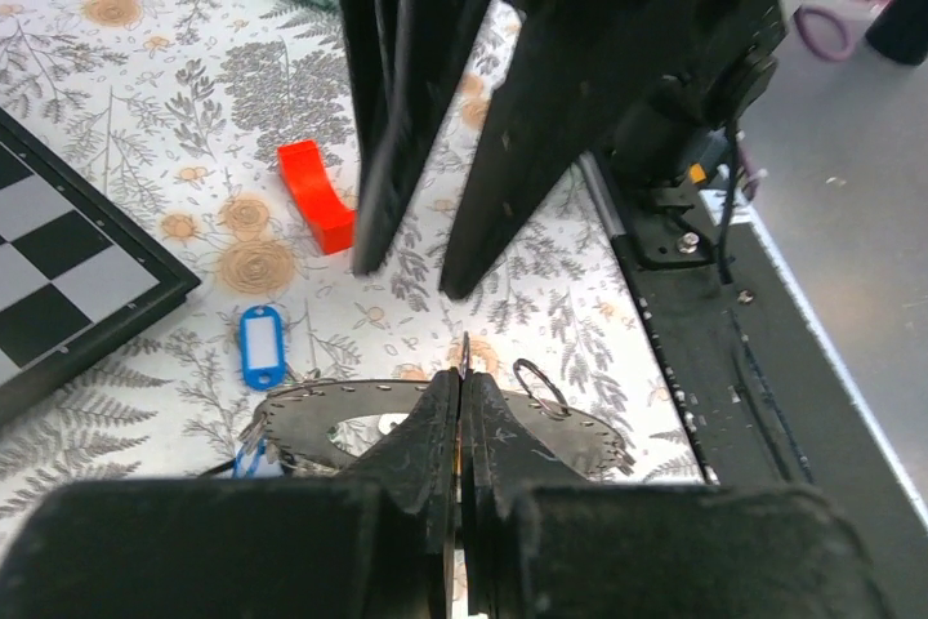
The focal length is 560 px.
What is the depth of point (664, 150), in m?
0.387
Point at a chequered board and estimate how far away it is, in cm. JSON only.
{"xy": [49, 280], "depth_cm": 28.0}
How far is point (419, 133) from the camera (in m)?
0.105
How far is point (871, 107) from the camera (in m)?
0.554
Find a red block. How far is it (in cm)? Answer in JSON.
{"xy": [330, 218], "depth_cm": 34.0}
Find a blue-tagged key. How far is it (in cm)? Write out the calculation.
Location: (262, 328)
Endpoints: (241, 349), (283, 346)
Apparent size = sqrt((283 - 241)^2 + (349 - 346)^2) = 42 px
Actual size ≈ 2.1 cm
Depth = focal length * actual size / apparent size = 560 * 2.1 / 42 = 28.0 cm
